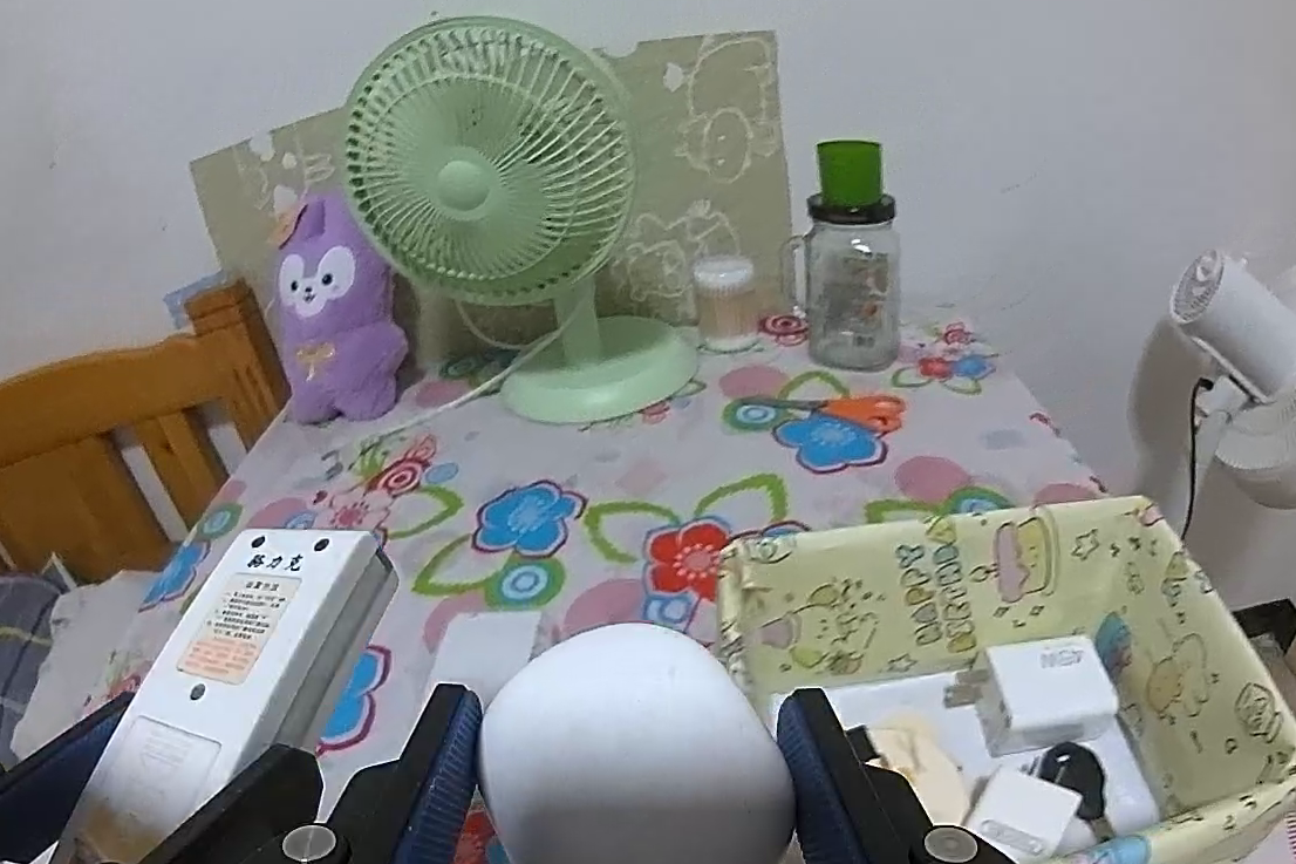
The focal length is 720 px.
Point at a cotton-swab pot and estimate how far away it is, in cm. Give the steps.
Position in the image: (723, 305)
Edges: (722, 257), (731, 351)
Span in the image = √((731 − 722)² + (351 − 257)²) = 94 px
Physical span ≈ 8.5 cm
Depth = focal length × physical span / span in the image = 720 × 8.5 / 94 = 65.1 cm
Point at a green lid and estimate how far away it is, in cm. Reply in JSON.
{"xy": [851, 176], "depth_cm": 48.3}
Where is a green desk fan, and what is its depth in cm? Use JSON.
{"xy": [495, 188], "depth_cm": 42.0}
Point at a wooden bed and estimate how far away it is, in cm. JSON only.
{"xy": [60, 448], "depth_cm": 74.8}
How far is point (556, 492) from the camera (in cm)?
49.8
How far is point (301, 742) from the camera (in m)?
0.135
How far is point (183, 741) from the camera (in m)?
0.121
